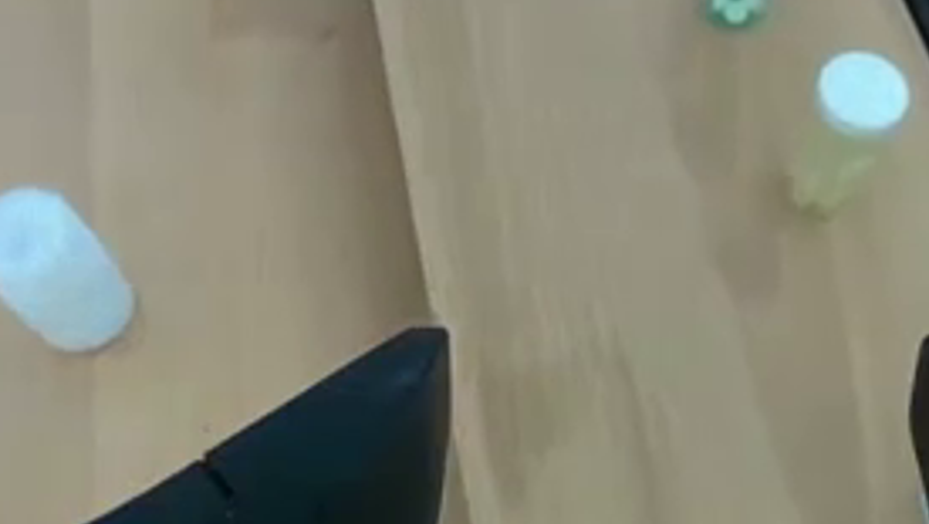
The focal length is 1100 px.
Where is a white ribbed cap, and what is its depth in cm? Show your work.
Location: (859, 82)
Opposite edges: (819, 94), (910, 94)
Apparent span = 910 - 819 = 91 px
True span ~ 2.7 cm
Distance from the camera = focal length * true span / apparent span = 1100 * 2.7 / 91 = 32.6 cm
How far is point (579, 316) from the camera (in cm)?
34.8
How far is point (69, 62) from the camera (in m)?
0.43
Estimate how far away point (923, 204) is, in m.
0.38
